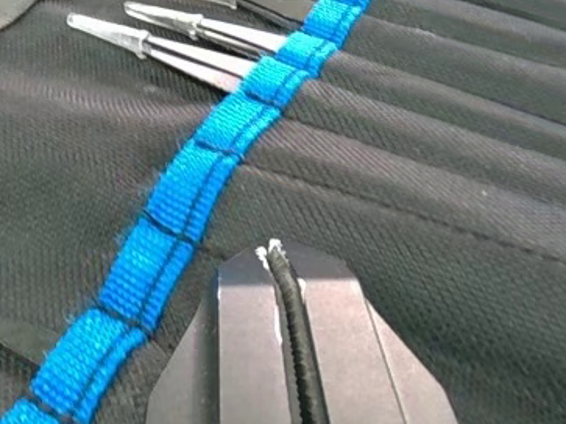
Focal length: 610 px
proximity winner the surface at [523, 392] vs the surface at [273, 164] = surface at [523, 392]
depth of the surface at [293, 314] (millimetres) = 76
real distance the surface at [295, 270] to the surface at [523, 392] (millimetres) = 40
the surface at [178, 396] ↔ the surface at [353, 387] distance (millimetres) = 18
spatial distance the surface at [293, 314] to the surface at [476, 306] (millimetres) = 37
